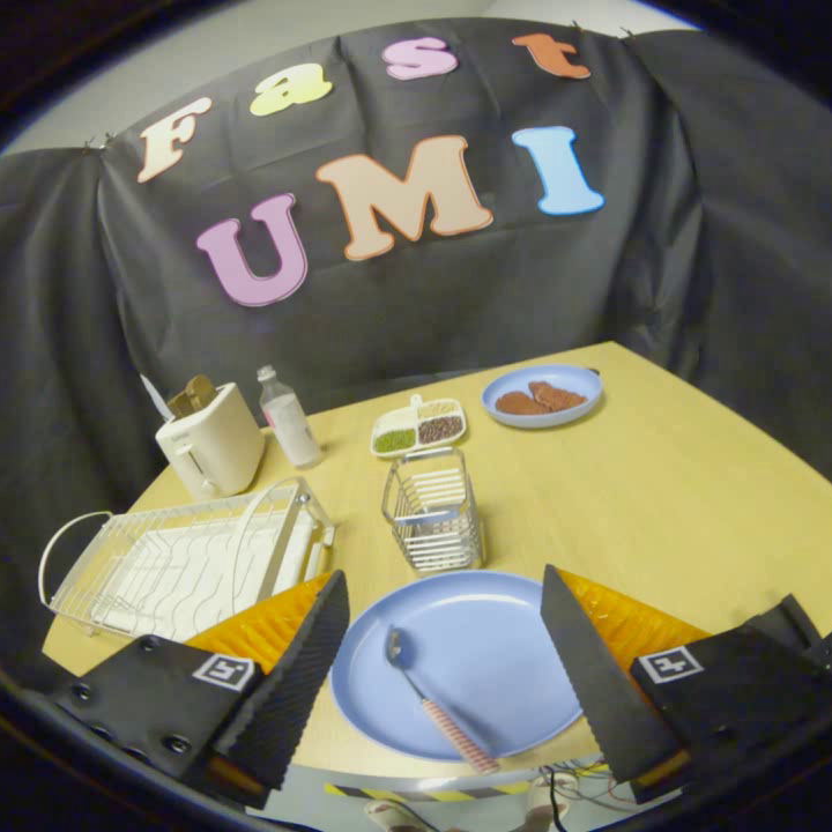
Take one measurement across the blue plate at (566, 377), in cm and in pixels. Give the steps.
True size ~ 20.2 cm
Opposite edges: (482, 396), (600, 396)
Apparent size = 600 - 482 = 118 px
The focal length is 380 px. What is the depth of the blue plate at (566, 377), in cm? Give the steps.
Depth = focal length * true size / apparent size = 380 * 20.2 / 118 = 65.1 cm
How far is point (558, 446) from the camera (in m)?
0.50
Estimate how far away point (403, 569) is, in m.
0.38
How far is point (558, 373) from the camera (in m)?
0.66
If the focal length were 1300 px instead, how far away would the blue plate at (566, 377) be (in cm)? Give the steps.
Depth = focal length * true size / apparent size = 1300 * 20.2 / 118 = 222.5 cm
